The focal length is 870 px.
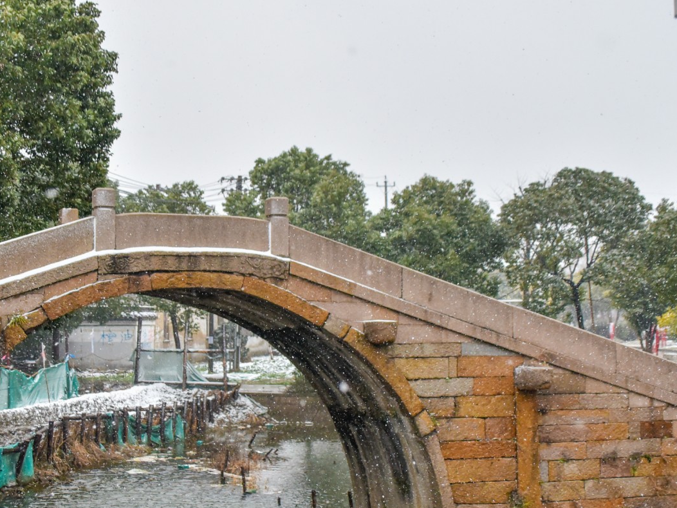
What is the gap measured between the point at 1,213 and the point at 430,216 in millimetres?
21269

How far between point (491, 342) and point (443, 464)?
161 centimetres

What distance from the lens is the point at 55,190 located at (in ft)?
50.6

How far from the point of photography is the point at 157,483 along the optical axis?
16.9 meters

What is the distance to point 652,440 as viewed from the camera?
11502mm

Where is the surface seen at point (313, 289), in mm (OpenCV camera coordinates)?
(-314, 426, 10473)

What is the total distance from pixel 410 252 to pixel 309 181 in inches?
202

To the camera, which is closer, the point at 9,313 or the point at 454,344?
the point at 9,313

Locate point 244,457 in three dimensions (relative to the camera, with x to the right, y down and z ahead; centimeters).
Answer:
(-223, 483, 2052)

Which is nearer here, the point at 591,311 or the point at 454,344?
the point at 454,344

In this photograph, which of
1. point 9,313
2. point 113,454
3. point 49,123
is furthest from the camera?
point 113,454

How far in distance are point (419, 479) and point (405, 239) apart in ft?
75.2

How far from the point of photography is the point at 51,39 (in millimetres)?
15141

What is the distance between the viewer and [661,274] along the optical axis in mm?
30051

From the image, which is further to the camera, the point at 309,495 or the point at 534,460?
the point at 309,495

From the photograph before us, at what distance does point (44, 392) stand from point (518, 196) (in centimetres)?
2088

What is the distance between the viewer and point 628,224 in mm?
35158

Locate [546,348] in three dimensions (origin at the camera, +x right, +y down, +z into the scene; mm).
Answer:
(2560, 1180, 11136)

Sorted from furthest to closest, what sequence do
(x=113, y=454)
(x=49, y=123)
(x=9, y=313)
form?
(x=113, y=454), (x=49, y=123), (x=9, y=313)

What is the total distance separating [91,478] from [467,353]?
9589mm

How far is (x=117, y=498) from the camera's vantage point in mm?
15405

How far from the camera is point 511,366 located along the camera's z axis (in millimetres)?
11032

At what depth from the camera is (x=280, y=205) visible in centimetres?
1058
